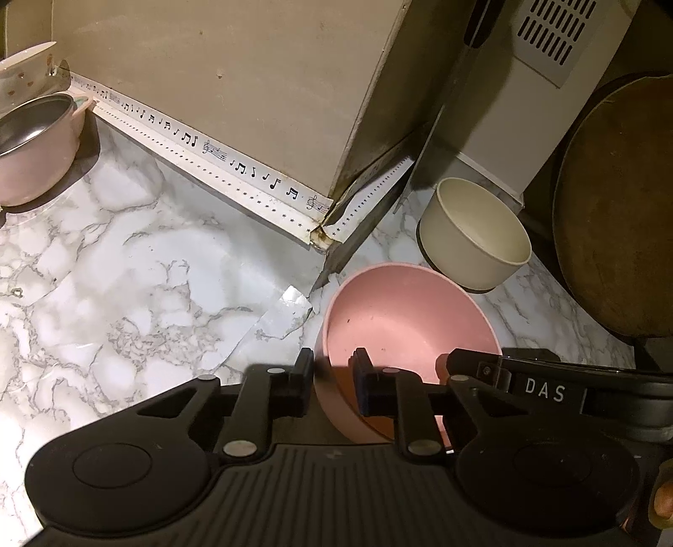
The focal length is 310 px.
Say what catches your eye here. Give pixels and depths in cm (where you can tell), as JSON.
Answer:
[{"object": "white strip", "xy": [202, 147], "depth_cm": 19.9}, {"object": "beige cabinet", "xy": [236, 76], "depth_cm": 15.1}, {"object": "marble counter", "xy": [126, 269], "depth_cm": 19.3}, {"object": "large round wooden board", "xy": [618, 211]}, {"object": "pink pot", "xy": [34, 143]}, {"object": "pink bowl", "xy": [404, 320], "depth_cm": 21.2}]

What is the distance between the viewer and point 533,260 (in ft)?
1.206

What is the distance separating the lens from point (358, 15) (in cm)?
10.3

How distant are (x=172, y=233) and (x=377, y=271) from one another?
16.0 centimetres

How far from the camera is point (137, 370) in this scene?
6.26 inches

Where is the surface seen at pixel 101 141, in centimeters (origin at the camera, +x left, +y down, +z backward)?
(24.3, -14.6, -23.8)

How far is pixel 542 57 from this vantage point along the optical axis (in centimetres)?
21.4

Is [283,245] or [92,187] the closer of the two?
[283,245]

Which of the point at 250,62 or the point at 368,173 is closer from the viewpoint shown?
the point at 250,62

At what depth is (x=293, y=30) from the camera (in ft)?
0.390

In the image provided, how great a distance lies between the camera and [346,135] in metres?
0.148

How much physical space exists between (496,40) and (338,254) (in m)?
0.293

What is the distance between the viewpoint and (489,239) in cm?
31.5

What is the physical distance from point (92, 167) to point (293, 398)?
1.023 feet

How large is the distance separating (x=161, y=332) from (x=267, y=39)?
183mm

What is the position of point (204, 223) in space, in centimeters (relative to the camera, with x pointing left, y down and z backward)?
(10.1, -4.5, -22.9)

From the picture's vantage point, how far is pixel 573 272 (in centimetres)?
32.9

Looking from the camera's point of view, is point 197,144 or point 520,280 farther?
point 520,280
